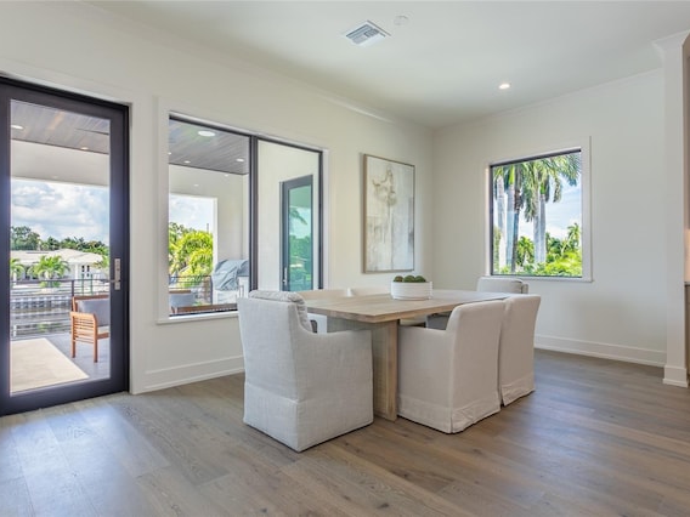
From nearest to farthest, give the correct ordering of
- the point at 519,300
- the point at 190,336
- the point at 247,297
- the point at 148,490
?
the point at 148,490
the point at 247,297
the point at 519,300
the point at 190,336

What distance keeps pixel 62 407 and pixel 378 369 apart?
223 cm

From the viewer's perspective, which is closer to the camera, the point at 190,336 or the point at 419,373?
the point at 419,373

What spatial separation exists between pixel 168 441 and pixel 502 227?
4.45 meters

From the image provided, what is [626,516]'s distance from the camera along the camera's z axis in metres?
1.67

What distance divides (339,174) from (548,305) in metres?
2.85

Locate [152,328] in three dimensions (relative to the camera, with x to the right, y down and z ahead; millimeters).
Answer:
(-1553, 564, 3366)

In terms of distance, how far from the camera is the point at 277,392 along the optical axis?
236 cm

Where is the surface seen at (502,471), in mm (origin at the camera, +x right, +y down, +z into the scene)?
(766, 1038, 2025)

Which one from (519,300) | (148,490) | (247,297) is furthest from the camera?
(519,300)

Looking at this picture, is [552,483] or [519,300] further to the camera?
[519,300]

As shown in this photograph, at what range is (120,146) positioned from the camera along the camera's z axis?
129 inches

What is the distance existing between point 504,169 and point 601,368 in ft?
8.55

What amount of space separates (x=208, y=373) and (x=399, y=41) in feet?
10.7

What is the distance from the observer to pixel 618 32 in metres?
3.35

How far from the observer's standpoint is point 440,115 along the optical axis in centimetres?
537

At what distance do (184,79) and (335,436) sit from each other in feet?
10.0

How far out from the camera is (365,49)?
361 cm

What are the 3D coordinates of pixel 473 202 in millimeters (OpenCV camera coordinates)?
(1698, -747, 5510)

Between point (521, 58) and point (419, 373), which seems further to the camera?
point (521, 58)

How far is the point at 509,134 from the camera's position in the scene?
5166 mm

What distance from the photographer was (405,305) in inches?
108

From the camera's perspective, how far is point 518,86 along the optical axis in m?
4.41
